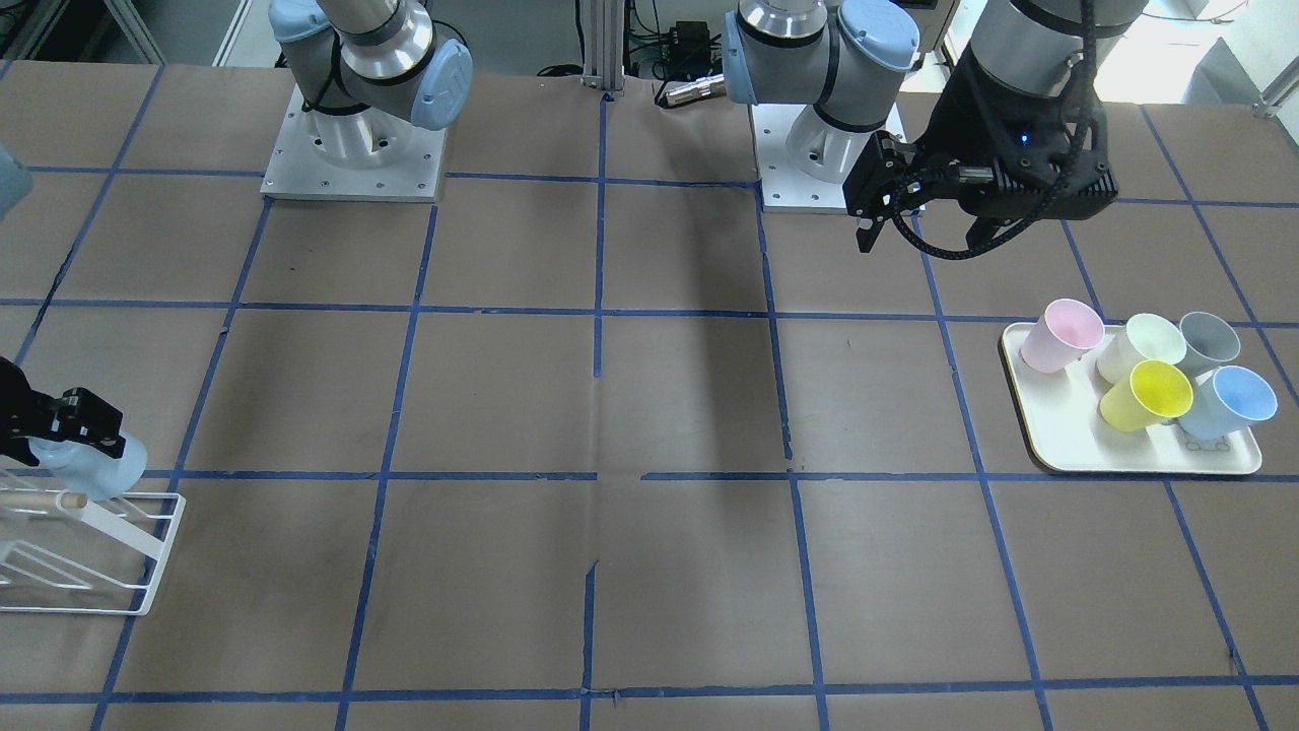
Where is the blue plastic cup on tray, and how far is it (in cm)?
(1224, 406), 86.1 cm
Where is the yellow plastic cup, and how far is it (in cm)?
(1155, 390), 89.1 cm
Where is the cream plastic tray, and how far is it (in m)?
(1064, 426), 0.910 m
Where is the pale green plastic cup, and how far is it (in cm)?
(1151, 337), 92.3 cm
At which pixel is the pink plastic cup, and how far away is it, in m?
(1067, 328), 0.940 m
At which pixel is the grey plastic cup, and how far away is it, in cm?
(1211, 343), 92.5 cm
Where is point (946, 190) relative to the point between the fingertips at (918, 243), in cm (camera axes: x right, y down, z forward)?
-1.0, -2.3, -7.8
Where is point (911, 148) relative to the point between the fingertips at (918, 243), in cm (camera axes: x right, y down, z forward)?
-3.9, -4.8, -9.1
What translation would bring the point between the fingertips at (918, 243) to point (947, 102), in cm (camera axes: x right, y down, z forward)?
-2.8, -6.8, -12.1
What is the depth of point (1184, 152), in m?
1.179
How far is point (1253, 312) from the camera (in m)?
1.029
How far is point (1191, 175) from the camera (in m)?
1.155
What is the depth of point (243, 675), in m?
0.726
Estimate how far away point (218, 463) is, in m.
0.837
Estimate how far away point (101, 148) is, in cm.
108.7
